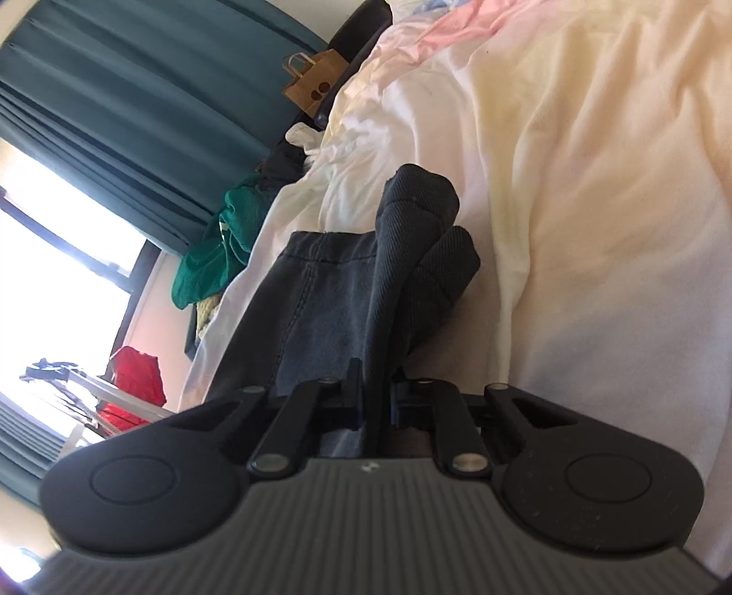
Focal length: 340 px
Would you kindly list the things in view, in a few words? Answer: Gripper, dark cloth, pale sheet, curtains, window, paper bag, green and red fabric items
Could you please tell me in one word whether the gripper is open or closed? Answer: Closed
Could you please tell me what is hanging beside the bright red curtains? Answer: The curtains are blue, not red.
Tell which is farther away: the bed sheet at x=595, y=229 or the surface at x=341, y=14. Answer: The surface at x=341, y=14
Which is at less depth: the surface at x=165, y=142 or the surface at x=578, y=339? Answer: The surface at x=578, y=339
